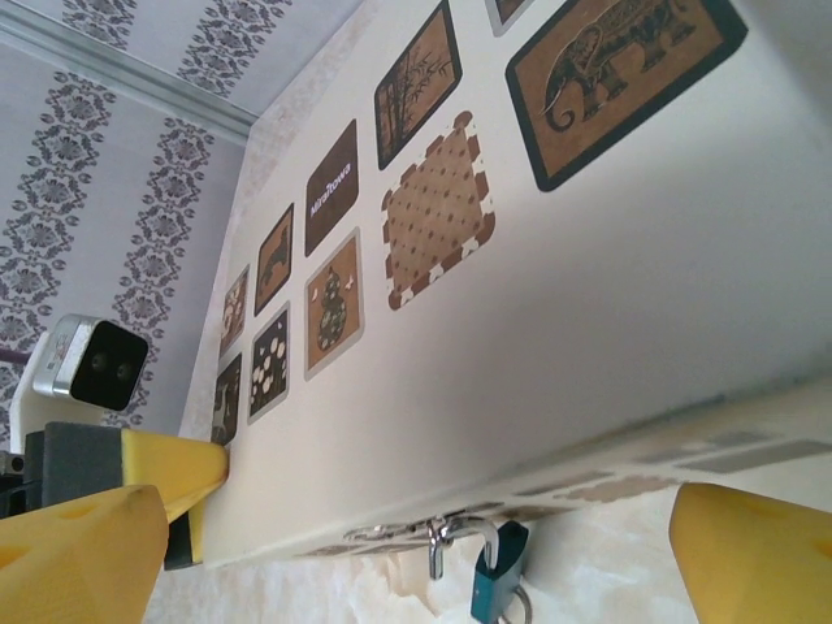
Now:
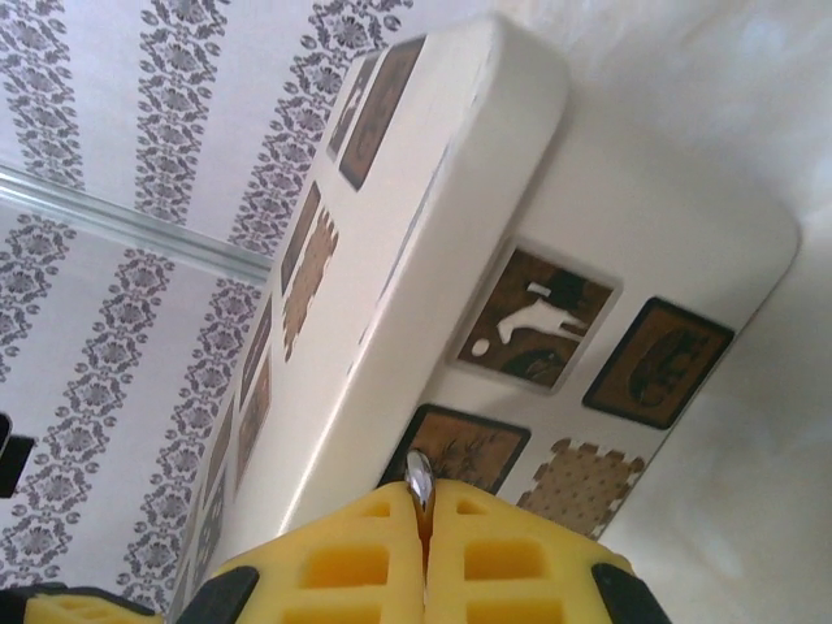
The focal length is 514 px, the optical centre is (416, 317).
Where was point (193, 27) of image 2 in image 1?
out of view
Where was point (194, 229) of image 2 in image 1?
[136, 56]
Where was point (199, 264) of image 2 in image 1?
[144, 98]
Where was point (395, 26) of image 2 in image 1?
out of view
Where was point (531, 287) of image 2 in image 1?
moved
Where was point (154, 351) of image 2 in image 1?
[99, 193]
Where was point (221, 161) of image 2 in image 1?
out of view
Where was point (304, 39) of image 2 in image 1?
out of view
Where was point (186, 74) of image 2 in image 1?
out of view
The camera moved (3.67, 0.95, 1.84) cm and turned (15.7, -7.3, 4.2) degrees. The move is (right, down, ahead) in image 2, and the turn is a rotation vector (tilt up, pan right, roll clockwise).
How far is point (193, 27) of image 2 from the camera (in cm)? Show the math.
Same point in image 1: out of view, so can't triangulate
Depth by eye ≈ 45.9 cm
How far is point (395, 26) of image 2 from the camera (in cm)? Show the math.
Same point in image 1: out of view, so can't triangulate
Depth by eye ≈ 42.8 cm
